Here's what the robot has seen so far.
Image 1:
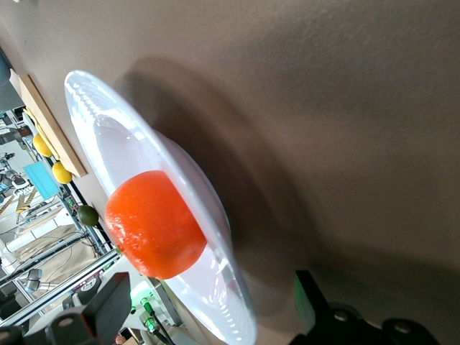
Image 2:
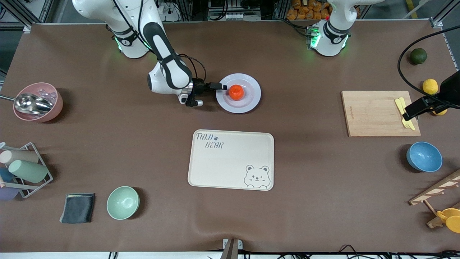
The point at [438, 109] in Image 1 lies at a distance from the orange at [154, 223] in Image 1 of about 0.146 meters.
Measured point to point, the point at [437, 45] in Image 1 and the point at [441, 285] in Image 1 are 0.074 meters apart.
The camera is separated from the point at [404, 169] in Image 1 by 0.079 meters.
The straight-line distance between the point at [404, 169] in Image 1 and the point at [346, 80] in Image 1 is 0.030 meters.
